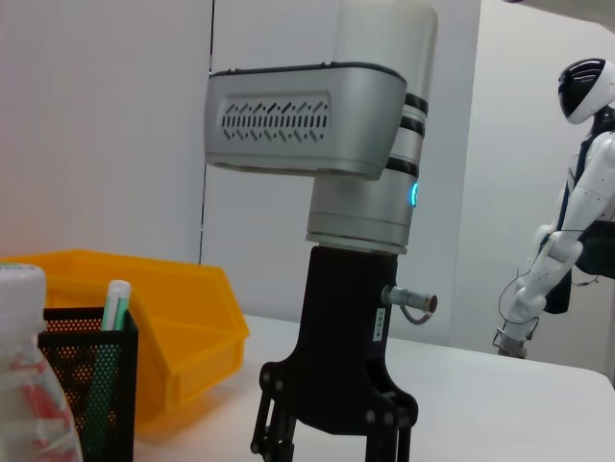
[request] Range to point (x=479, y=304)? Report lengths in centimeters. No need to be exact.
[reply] Depth: 256 centimeters.
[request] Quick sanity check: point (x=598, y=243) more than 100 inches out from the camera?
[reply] No
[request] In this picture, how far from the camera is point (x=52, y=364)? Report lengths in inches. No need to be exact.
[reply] About 14 inches.
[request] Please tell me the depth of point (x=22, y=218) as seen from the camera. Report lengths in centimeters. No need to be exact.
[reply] Estimated at 60 centimeters.
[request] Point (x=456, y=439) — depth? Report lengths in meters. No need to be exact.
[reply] Roughly 0.52 meters.
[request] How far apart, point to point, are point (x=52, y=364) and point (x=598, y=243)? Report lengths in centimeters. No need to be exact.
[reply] 190 centimeters or so.
